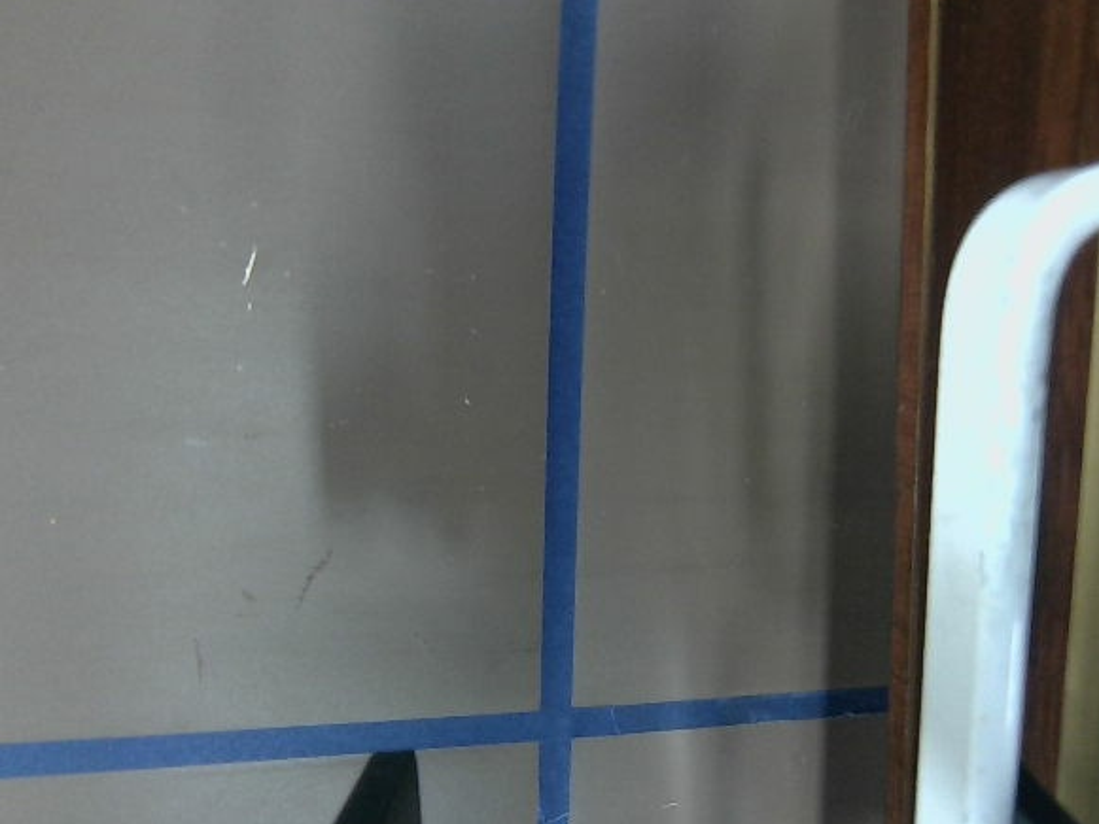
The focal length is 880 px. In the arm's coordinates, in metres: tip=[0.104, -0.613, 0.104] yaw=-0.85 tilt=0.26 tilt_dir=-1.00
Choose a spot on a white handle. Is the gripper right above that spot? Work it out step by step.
White handle: at (984, 564)
Spot straight below the gripper: (562, 590)
Gap right in the picture ≈ 0.038 m
Gap up in the picture ≈ 0.044 m
Picture right, in the arm's axes = (cos(yaw), sin(yaw)) = (cos(-0.85), sin(-0.85)) = (0.660, -0.751)
Picture up, in the arm's axes = (-sin(yaw), cos(yaw)) = (0.751, 0.660)
Move = gap right × picture right + gap up × picture up = 0.038 × (0.660, -0.751) + 0.044 × (0.751, 0.660) = (0.058, 0.001) m
Goal = tip + move = (0.104, -0.613) + (0.058, 0.001) = (0.162, -0.612) m
Length of the move = √(0.058² + 0.001²) = 0.058 m
Lined up (within 0.02 m)? 0.058 ≥ 0.02, so no
